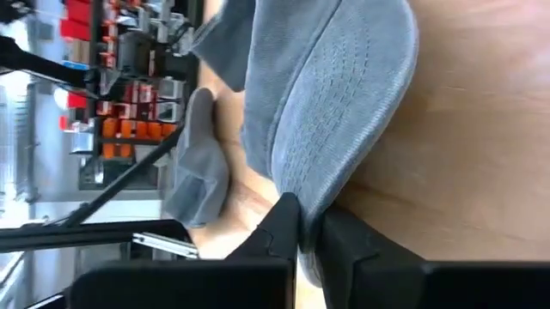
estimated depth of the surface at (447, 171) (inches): 5.1
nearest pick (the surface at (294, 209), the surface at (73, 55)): surface at (294, 209)
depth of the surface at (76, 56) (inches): 71.8
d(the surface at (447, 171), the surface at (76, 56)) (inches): 90.7
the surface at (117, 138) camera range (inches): 95.5
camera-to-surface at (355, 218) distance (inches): 3.1
